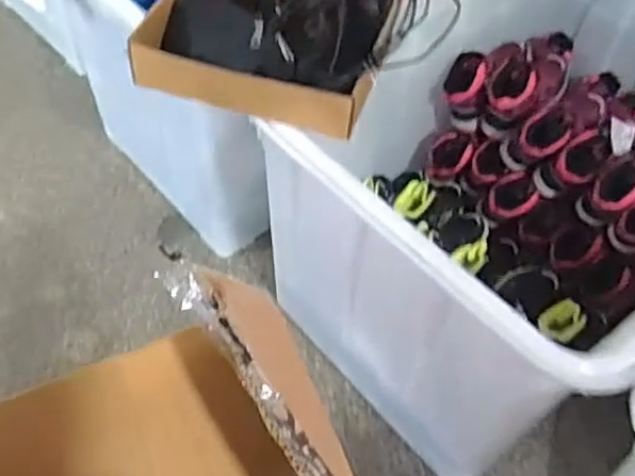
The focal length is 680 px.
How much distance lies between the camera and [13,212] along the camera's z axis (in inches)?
66.70

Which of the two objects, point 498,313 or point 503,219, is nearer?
point 498,313

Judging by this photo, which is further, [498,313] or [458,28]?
[458,28]

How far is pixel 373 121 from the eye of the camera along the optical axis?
1.48 meters

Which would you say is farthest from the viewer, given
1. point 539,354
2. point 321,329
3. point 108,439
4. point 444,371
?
point 321,329

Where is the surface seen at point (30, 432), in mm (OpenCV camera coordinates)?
(-209, 142, 473)

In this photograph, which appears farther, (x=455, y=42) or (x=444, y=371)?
(x=455, y=42)

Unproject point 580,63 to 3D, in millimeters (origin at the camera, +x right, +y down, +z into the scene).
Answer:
(608, -407, 1658)

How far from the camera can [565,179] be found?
1.35m

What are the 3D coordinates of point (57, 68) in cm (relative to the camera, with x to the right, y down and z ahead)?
(-81.1, -52.2, 206.5)

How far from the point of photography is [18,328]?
1.48 m

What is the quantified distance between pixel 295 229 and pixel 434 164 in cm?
41.9

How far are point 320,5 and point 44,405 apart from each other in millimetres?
854

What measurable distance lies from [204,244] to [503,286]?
69.8cm

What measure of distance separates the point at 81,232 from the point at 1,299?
252mm

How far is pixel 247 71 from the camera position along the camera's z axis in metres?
0.97

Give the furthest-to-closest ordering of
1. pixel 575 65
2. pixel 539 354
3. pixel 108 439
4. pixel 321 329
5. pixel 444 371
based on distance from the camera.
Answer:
pixel 575 65, pixel 321 329, pixel 444 371, pixel 539 354, pixel 108 439

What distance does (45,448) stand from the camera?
0.47 meters

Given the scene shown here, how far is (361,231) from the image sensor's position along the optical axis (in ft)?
3.59

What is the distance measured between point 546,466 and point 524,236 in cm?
47.2

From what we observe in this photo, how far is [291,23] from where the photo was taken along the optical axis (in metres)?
1.08

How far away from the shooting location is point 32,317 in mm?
1493

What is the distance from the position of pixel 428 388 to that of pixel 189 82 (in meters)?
0.66
